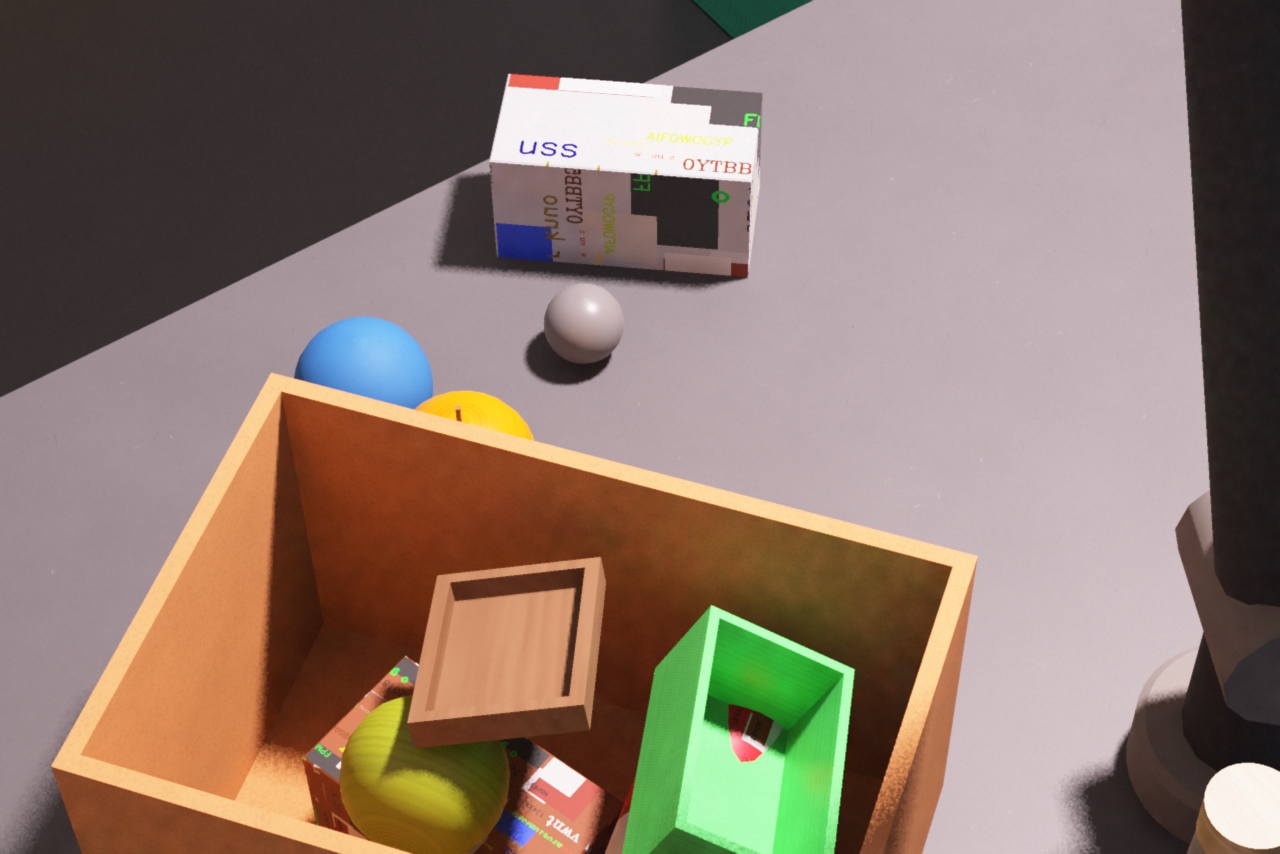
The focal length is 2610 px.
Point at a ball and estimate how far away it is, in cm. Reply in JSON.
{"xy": [583, 323], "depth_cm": 127.4}
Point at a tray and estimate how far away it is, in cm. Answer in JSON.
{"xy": [509, 654], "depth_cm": 102.8}
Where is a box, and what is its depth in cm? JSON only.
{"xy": [626, 174], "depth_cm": 129.1}
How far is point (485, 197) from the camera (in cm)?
137.7
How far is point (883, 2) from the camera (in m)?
1.470
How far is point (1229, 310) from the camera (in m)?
0.879
